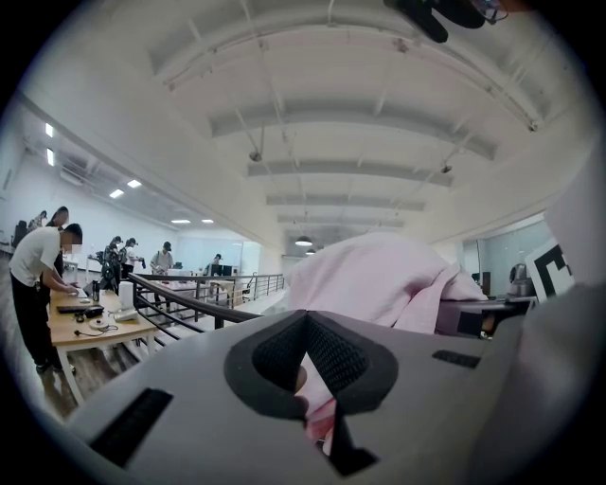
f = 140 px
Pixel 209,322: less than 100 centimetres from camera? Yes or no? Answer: No
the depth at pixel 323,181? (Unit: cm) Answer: Roughly 377.2 centimetres from the viewpoint.
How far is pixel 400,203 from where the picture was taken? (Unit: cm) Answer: 389.7 centimetres, roughly.
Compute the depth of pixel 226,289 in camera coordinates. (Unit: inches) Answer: I'd say 140.9 inches.
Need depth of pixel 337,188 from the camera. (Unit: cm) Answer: Around 408.5 centimetres.
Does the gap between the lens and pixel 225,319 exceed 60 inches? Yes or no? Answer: No
